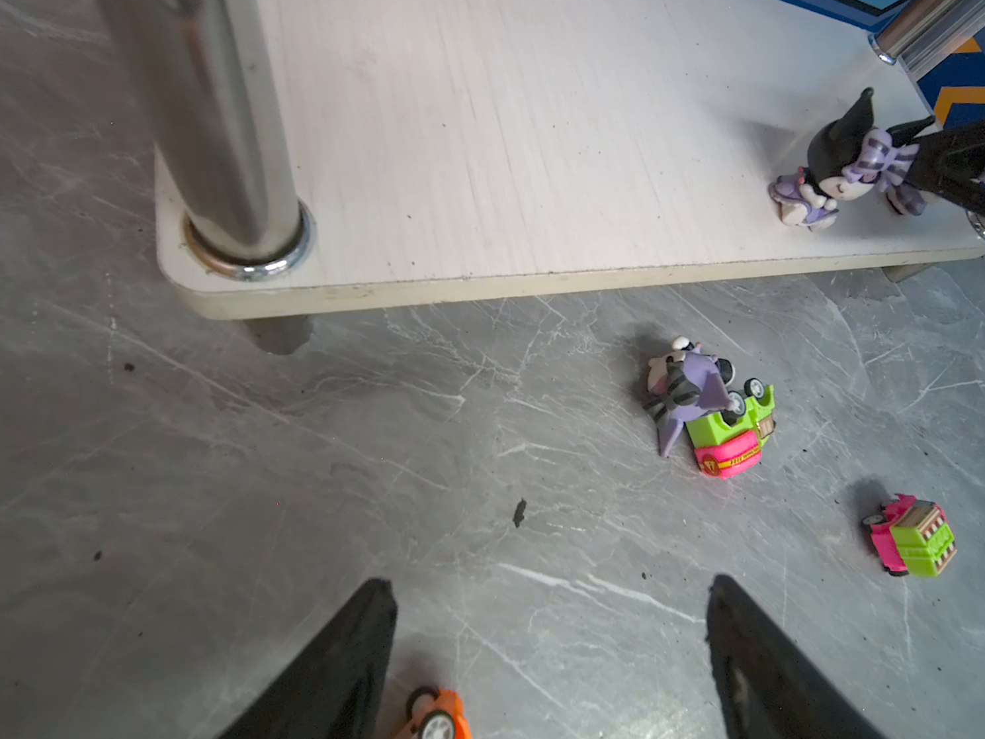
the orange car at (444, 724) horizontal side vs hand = Left.
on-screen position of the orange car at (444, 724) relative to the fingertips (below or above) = Below.
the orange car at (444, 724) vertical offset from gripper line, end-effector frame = Down: 6.8 centimetres.
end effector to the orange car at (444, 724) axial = 1.2 centimetres.
